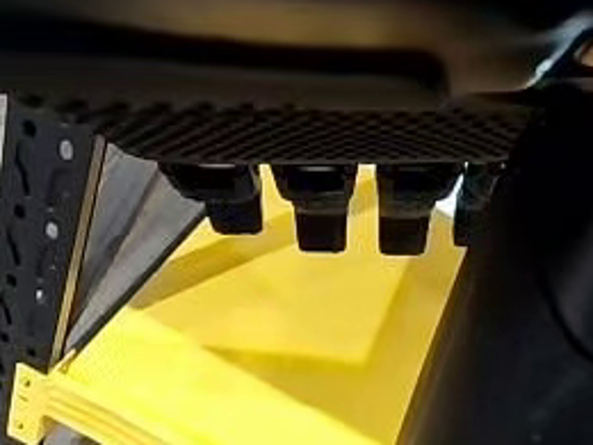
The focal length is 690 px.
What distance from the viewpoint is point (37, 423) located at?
1.773 ft

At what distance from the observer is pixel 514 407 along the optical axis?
64 mm

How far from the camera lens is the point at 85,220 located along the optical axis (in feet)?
1.480

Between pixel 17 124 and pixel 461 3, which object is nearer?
pixel 461 3

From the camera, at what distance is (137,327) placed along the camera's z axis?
53.1 cm

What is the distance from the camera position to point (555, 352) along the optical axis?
60 mm

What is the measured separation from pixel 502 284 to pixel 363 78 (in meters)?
0.024

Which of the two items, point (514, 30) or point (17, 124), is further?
point (17, 124)

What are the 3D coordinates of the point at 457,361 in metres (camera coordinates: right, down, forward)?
(0.017, 0.015, 0.072)

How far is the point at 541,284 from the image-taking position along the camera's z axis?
2.41 inches

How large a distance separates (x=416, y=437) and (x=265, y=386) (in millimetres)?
465

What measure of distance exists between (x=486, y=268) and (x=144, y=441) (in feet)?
1.558

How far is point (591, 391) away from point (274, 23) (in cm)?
4.2

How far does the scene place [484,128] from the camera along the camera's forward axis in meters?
0.073

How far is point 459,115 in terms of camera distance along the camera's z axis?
0.070m

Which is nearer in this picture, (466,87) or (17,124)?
(466,87)

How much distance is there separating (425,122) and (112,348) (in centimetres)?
47.6

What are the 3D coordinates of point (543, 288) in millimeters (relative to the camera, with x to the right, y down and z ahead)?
(23, 6, 61)

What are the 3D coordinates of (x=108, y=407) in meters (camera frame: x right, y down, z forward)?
(-0.133, 0.132, 0.493)

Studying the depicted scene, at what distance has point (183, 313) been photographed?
555 millimetres

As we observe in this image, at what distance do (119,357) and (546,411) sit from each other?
0.481 meters
